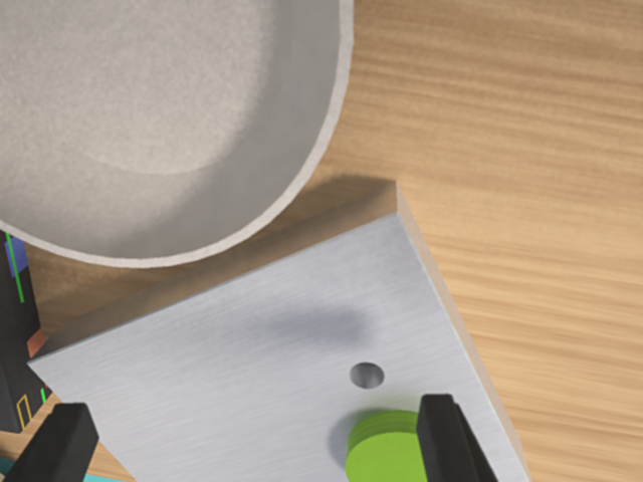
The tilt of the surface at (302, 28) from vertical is 51°.
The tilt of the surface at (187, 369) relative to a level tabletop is 0°.
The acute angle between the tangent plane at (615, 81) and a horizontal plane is 0°.
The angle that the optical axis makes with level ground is 61°.
